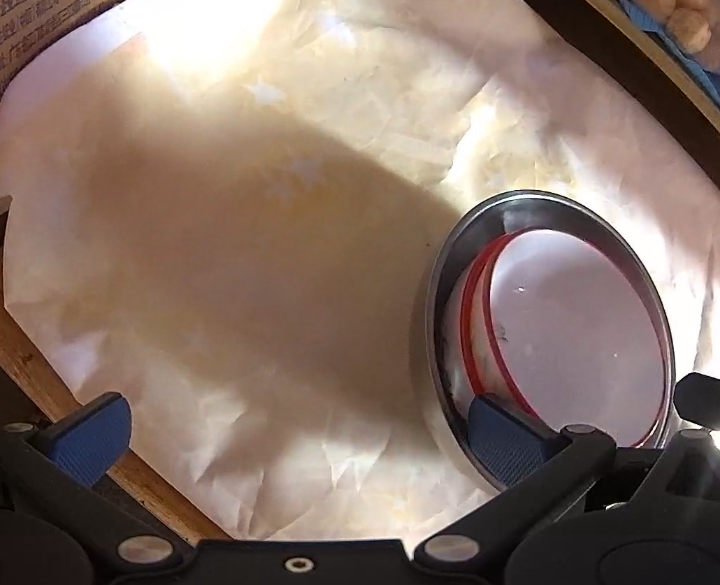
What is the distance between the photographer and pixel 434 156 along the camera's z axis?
10.04 inches

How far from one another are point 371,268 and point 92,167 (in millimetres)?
121

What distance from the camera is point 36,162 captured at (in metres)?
0.144

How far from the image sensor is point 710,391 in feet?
0.499

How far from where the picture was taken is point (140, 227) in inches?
7.48

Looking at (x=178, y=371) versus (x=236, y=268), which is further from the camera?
(x=236, y=268)

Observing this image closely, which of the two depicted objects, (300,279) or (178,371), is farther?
(300,279)

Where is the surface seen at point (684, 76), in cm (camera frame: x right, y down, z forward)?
(22.4, -13.9, 27.8)

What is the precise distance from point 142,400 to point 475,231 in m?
0.131

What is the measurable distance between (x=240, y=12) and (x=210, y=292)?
0.149 meters

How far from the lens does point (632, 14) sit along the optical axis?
271 mm

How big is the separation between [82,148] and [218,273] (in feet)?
0.235

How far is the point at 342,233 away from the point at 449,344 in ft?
0.269

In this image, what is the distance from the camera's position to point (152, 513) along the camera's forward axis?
16.5 cm

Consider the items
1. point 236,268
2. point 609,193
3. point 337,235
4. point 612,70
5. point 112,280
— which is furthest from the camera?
point 612,70

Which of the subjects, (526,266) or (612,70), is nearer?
(526,266)

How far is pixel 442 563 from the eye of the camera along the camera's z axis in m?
0.059

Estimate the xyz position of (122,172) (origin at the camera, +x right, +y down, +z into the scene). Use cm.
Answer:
(-9.4, -4.8, 18.8)

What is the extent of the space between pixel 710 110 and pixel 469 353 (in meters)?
0.281

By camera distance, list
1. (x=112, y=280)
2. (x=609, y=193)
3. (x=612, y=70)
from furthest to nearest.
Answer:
(x=612, y=70)
(x=609, y=193)
(x=112, y=280)

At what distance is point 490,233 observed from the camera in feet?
0.619

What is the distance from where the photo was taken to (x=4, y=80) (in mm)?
135

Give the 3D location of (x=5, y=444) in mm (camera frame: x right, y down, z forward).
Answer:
(-66, 30, 79)
